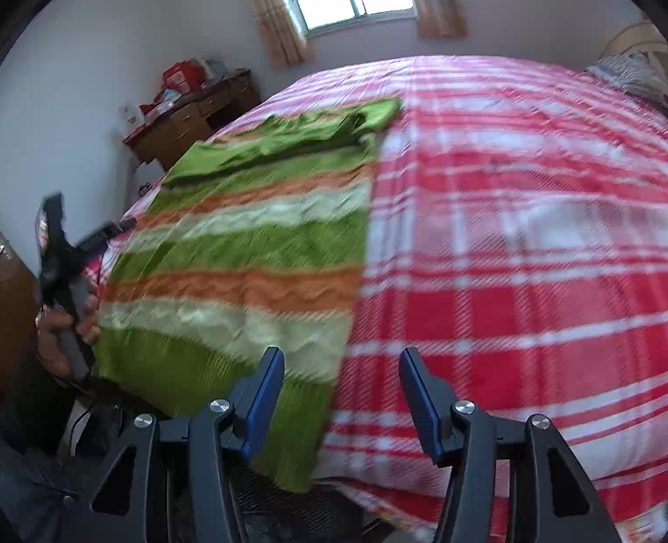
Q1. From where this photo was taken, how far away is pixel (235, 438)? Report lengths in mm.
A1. 66

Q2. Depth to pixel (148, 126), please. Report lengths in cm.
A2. 138.6

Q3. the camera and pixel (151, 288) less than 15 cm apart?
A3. no

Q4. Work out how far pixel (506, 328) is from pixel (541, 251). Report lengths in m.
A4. 0.070

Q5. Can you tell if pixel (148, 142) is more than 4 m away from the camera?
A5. no

